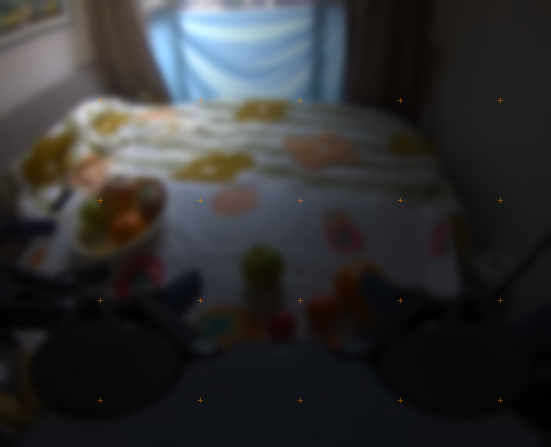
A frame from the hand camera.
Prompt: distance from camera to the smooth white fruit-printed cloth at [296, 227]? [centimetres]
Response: 39 cm

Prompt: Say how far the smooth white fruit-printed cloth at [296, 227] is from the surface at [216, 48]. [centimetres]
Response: 154 cm

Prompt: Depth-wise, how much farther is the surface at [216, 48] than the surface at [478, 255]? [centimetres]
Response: 65 cm

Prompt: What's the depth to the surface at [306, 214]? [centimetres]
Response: 41 cm

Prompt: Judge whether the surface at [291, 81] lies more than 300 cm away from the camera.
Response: no

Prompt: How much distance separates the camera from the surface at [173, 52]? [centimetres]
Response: 142 cm

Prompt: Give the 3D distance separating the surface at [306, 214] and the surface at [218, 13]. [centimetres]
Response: 156 cm

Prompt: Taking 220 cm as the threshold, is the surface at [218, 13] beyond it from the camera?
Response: no

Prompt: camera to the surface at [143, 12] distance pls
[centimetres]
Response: 118 cm

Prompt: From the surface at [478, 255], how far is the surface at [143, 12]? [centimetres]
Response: 232 cm

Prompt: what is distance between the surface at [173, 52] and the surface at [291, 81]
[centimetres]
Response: 85 cm

